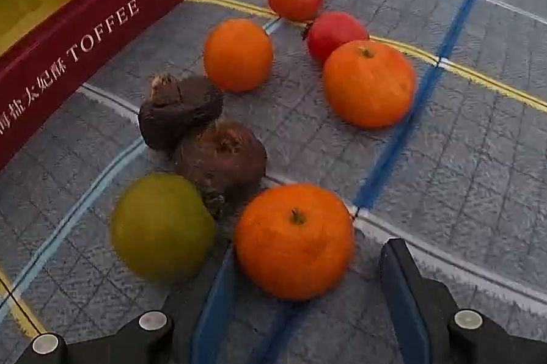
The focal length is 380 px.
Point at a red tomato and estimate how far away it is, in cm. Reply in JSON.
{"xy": [333, 28], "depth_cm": 17.9}
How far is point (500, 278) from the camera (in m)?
0.120
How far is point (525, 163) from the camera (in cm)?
15.1
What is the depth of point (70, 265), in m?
0.128
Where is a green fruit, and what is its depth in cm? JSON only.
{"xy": [163, 232], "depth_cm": 10.5}
